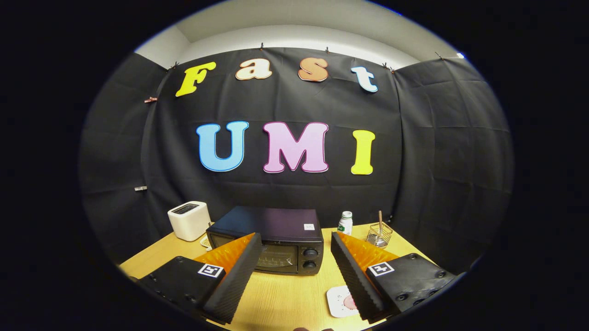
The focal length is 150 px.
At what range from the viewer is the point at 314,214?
19.96 inches

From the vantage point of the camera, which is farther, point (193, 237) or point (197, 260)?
point (193, 237)

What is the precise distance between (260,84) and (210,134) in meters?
0.458

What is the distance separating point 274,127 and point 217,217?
703 mm

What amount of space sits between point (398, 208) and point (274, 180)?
0.936 meters

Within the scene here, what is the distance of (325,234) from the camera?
26.66 inches

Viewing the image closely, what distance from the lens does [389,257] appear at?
7.6 centimetres

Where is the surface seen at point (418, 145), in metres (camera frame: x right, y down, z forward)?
(0.833, -0.203, 0.782)

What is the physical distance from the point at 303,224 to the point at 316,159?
1.643 feet

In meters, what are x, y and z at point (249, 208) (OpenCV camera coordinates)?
(-0.188, 0.162, 0.546)

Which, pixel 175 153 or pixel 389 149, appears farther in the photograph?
pixel 389 149

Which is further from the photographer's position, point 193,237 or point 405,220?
point 405,220

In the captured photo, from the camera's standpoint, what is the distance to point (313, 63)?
2.565 ft

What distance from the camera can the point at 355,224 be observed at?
924 mm

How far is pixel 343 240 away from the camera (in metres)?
0.119

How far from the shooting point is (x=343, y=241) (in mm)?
116

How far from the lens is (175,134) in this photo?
0.698m
